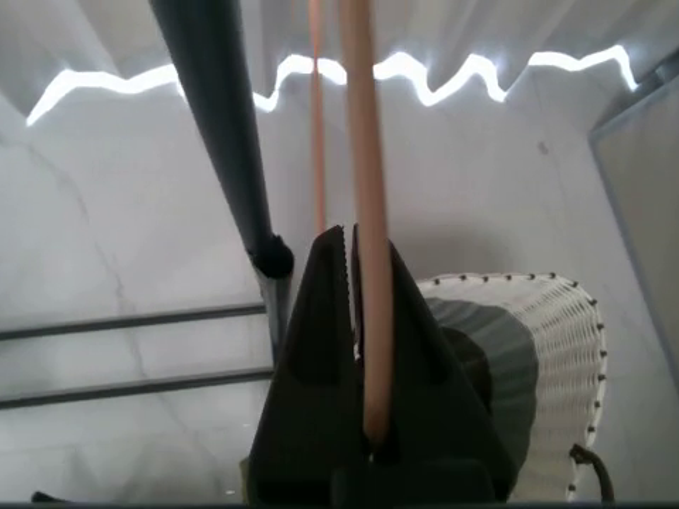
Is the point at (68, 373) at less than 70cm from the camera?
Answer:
no
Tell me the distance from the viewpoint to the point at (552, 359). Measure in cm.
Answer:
about 72.8cm
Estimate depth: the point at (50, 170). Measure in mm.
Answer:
about 1028mm
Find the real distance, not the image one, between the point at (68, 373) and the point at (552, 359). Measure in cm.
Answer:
about 94.4cm
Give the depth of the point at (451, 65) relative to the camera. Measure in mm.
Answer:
about 1133mm
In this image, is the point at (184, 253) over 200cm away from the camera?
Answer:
no
